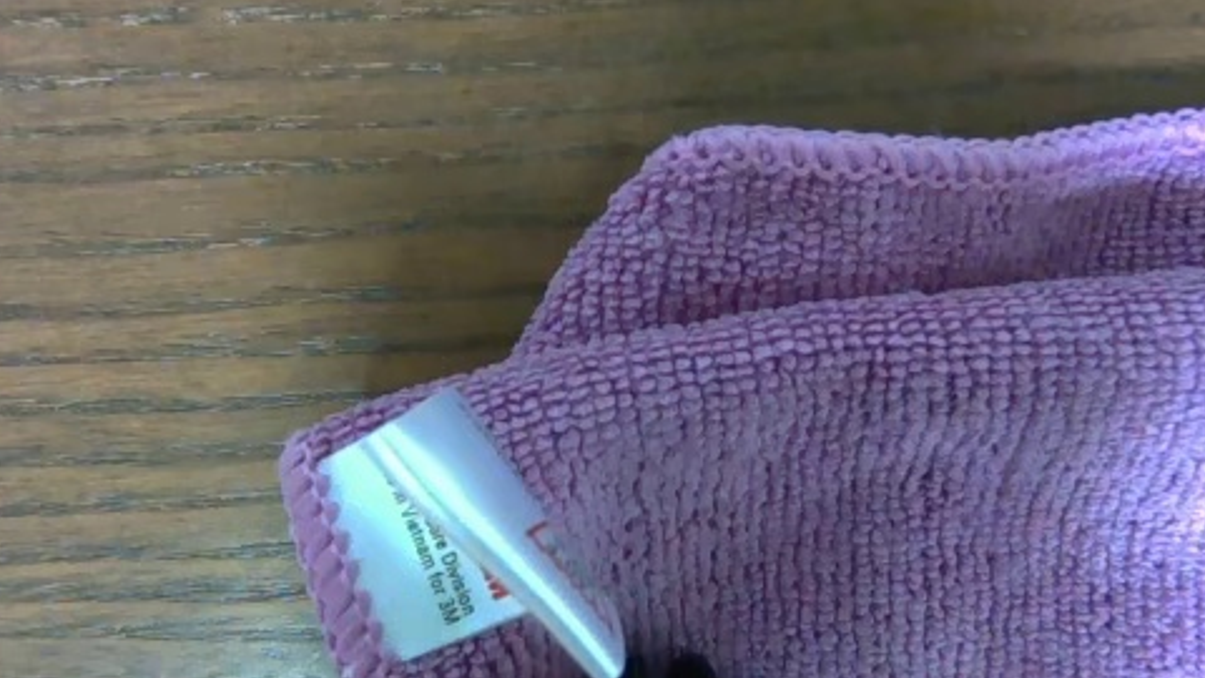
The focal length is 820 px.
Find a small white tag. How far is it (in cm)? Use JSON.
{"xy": [438, 598], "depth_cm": 7.9}
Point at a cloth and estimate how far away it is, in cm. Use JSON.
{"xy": [962, 415], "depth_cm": 8.4}
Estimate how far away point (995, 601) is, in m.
0.090
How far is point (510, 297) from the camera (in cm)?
9.5
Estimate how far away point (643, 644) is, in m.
0.087
